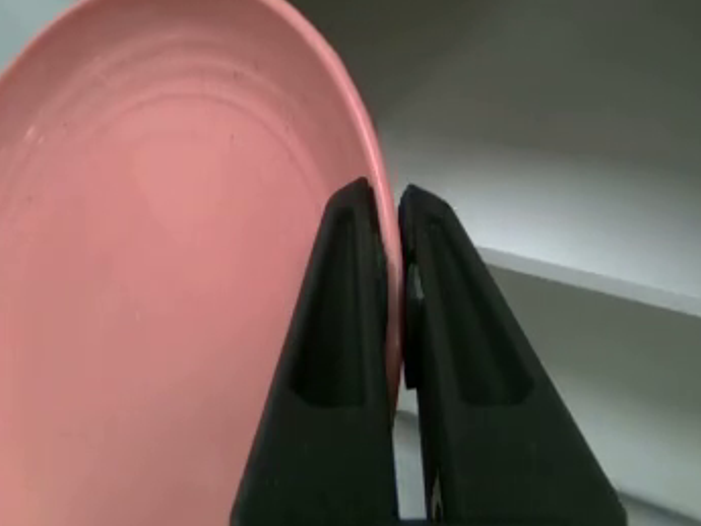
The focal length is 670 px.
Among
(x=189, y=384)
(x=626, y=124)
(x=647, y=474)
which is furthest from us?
(x=647, y=474)

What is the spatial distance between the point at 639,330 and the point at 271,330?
0.55m

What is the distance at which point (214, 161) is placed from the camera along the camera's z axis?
6.04 inches

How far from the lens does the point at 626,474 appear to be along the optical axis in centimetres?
56.5

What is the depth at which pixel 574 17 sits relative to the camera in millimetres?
466

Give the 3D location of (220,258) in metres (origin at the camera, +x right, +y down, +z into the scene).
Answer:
(-0.030, -0.001, 0.152)

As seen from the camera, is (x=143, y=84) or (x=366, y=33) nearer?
(x=143, y=84)

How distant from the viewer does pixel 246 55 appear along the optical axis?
0.473 feet

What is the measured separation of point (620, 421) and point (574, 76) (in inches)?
12.32

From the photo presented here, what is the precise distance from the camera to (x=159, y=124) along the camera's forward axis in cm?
16.2

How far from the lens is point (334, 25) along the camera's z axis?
527 mm

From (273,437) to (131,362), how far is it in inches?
3.89

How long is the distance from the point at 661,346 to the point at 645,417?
0.220 ft

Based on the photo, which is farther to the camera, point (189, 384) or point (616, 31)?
point (616, 31)

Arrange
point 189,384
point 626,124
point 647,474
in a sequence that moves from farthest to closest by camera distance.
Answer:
1. point 647,474
2. point 626,124
3. point 189,384

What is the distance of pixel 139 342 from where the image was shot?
6.43 inches

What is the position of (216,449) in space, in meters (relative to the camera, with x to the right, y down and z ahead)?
(-0.030, 0.041, 0.148)

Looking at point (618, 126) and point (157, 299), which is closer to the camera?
point (157, 299)

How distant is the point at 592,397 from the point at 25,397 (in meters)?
0.53

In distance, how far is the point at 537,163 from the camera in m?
0.41

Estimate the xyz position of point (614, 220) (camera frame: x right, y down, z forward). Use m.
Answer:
(0.148, -0.024, 0.373)

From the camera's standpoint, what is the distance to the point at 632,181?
38.3cm

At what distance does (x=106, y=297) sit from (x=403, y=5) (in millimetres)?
426
